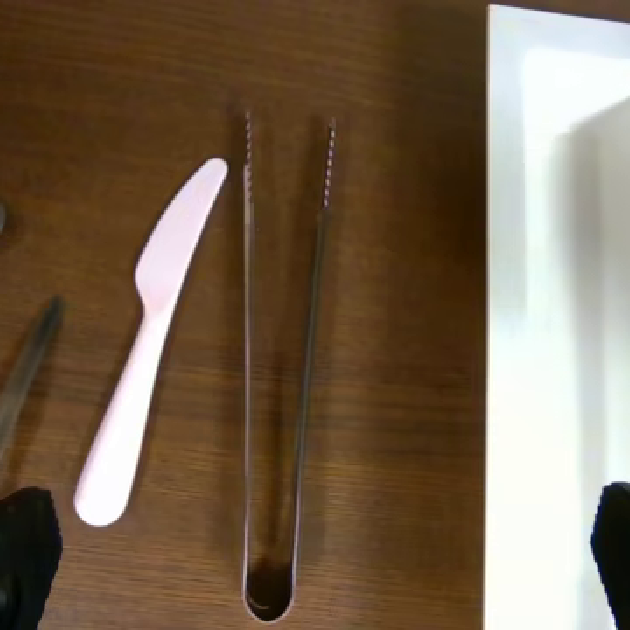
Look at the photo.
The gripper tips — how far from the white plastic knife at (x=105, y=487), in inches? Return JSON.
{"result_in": 7.0}
